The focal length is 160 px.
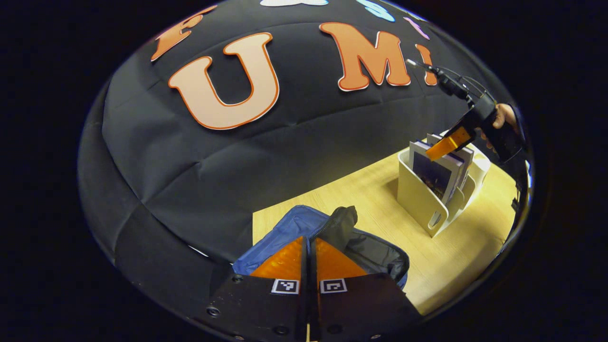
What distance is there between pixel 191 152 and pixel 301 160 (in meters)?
0.398

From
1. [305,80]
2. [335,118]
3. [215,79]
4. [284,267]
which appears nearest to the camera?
[284,267]

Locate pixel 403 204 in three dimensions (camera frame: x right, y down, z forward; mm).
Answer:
(343, 119, 425)

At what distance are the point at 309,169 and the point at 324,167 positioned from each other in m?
0.062

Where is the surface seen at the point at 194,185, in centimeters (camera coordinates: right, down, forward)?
(-39.8, 5.1, 45.4)

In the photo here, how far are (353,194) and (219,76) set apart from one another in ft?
2.094

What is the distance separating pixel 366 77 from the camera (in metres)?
0.379

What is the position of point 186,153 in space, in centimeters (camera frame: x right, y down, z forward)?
(-38.6, -7.7, 39.1)

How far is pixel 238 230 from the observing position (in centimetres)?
61.6

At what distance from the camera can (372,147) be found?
1.982ft

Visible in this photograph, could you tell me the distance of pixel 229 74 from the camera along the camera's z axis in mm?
284

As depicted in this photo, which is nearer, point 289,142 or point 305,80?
point 305,80

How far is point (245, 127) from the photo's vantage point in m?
0.428

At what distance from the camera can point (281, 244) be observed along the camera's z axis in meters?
0.348

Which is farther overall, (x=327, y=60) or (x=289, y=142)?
(x=289, y=142)

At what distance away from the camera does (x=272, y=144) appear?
19.30 inches

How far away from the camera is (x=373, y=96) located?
44.7 centimetres

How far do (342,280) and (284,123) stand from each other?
467 millimetres

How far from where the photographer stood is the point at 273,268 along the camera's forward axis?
0.084 meters

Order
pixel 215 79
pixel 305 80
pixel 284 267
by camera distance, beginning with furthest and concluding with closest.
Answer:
pixel 305 80 → pixel 215 79 → pixel 284 267

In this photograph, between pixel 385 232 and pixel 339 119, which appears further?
pixel 339 119

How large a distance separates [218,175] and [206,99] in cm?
30.1

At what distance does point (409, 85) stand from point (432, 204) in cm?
56.7
